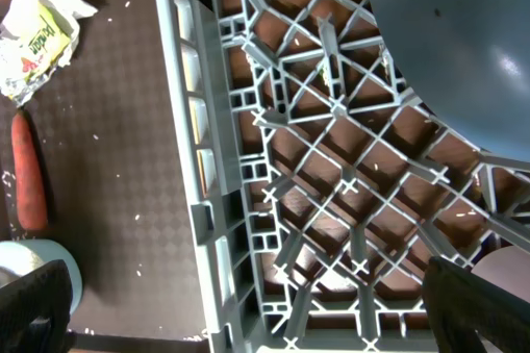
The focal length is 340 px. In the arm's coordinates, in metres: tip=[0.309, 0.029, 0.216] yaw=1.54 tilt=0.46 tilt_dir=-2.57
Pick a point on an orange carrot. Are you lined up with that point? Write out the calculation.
Orange carrot: at (30, 198)
Where the gripper would land: (318, 190)
Error right in the picture ~ -0.318 m
Error up in the picture ~ -0.020 m
Picture right, in the arm's axes = (cos(yaw), sin(yaw)) = (cos(1.54), sin(1.54)) = (0.031, 1.000)
Picture up, in the arm's axes = (-sin(yaw), cos(yaw)) = (-1.000, 0.031)
Move = error right * picture right + error up * picture up = -0.318 * (0.031, 1.000) + (-0.020) * (-1.000, 0.031) = (0.010, -0.319) m
Goal = tip + move = (0.309, 0.029) + (0.010, -0.319) = (0.319, -0.290) m
Length of the move = sqrt(0.010**2 + (-0.319)**2) = 0.319 m
Lined up (within 0.02 m)? 0.319 >= 0.02, so no
